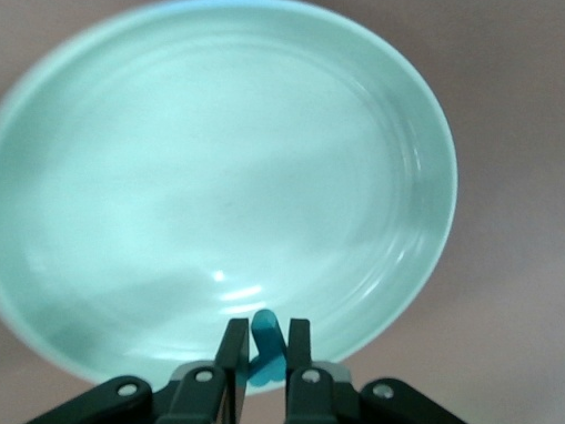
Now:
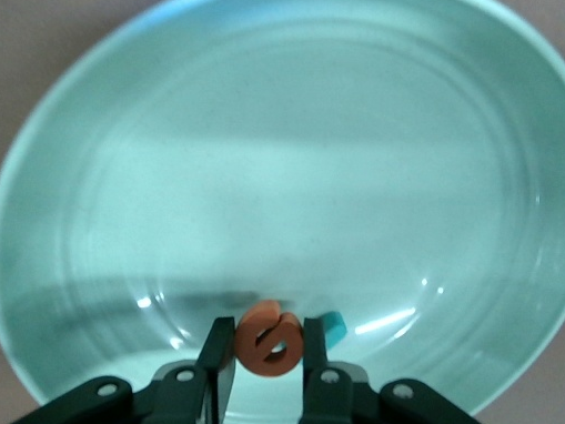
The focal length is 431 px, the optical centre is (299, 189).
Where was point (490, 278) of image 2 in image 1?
[389, 177]
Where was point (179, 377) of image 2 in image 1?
on the gripper
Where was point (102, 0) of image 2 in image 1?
out of view
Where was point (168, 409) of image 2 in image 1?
on the gripper
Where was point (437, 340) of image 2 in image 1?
[374, 239]
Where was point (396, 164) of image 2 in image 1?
[255, 124]
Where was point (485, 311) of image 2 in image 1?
[399, 204]
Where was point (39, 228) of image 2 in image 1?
[17, 274]
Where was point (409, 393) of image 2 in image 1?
on the gripper
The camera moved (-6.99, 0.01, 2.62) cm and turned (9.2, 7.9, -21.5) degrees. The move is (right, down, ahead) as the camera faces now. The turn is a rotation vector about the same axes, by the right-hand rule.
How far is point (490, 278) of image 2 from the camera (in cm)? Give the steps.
Match in image 1: (389, 177)
Lens distortion: small
With the camera's turn undone = (389, 177) rotated by (-9.2, -7.9, 21.5) degrees = (316, 267)
Disparity in x = 316 - 490 = -174 px
Pixels from centre = 316 - 299 = 17 px
Depth = (focal length * move right - pixels from centre * move ahead) / disparity = (431 * (-6.99) - 17 * 2.62) / (-174) = (-3012.69 - 44.54) / (-174) = -3057.23 / (-174) = 17.6 cm
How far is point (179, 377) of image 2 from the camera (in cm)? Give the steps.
Match in image 1: it moves with the camera, so can't triangulate
Depth by eye ~ 11.7 cm
